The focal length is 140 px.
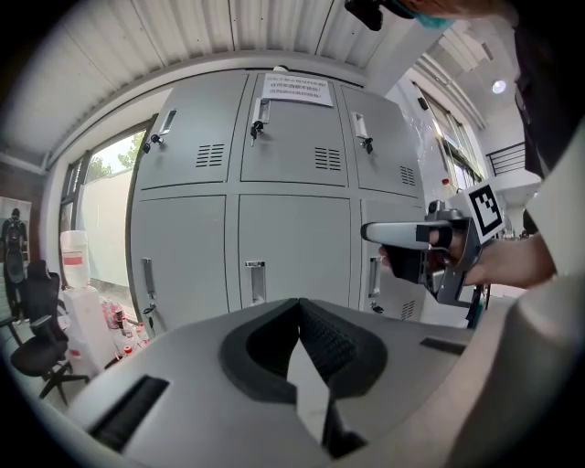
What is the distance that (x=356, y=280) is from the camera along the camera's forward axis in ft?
1.061

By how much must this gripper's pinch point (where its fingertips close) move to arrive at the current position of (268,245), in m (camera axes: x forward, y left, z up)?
(0.183, 0.066, 0.026)

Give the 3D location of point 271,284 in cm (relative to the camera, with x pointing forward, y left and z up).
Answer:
(29.1, 5.2, -11.5)

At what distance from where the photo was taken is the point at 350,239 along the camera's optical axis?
324 millimetres

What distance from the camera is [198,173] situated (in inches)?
10.67

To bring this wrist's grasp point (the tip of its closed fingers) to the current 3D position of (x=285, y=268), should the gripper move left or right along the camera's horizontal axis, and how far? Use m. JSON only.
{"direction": "left", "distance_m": 0.029}

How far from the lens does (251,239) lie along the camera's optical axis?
0.945 ft

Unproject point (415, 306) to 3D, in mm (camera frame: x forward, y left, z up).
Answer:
(358, -420, -259)

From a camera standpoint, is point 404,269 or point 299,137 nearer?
point 404,269

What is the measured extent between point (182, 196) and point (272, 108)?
0.330 m

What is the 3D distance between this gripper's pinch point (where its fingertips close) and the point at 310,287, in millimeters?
209

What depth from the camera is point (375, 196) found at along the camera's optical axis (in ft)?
1.116

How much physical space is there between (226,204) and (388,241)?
0.303 meters

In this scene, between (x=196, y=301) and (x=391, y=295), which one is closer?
(x=196, y=301)

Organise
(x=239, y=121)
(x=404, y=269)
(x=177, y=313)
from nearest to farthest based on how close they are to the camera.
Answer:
(x=404, y=269), (x=177, y=313), (x=239, y=121)

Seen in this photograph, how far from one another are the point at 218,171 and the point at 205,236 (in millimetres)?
151

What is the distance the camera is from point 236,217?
0.932ft

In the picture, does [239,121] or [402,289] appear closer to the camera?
[239,121]

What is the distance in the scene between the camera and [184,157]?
0.866ft

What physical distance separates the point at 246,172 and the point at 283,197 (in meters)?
0.105

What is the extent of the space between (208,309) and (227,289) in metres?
0.073

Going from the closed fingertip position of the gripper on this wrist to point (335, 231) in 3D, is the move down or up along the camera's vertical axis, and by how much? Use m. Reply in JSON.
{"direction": "up", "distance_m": 0.056}

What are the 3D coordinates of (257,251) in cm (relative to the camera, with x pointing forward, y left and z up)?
(28.9, 8.2, -4.1)

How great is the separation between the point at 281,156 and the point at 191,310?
42.7 cm

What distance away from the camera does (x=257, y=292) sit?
0.286 metres

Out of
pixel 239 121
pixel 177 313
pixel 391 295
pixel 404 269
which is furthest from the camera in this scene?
pixel 391 295

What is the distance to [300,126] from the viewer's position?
1.026 feet
